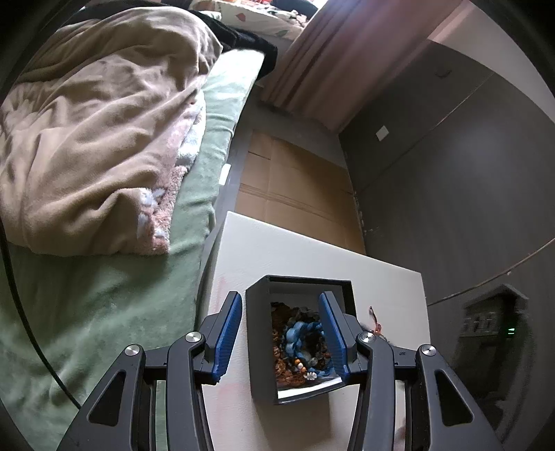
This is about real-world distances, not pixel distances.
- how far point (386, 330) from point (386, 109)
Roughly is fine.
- 134cm
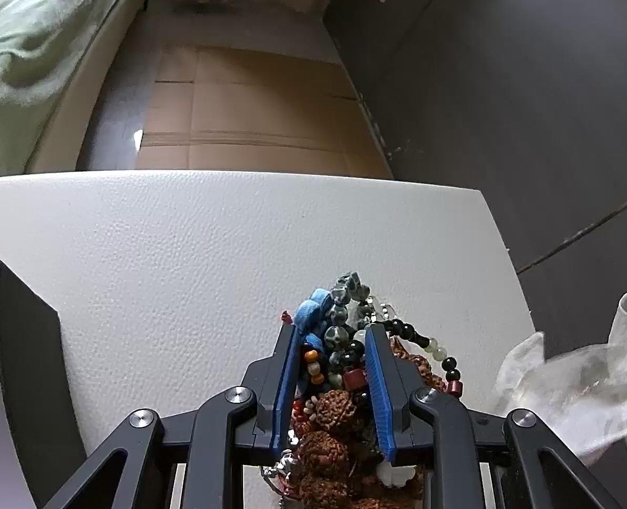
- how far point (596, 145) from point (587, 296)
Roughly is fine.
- 26cm
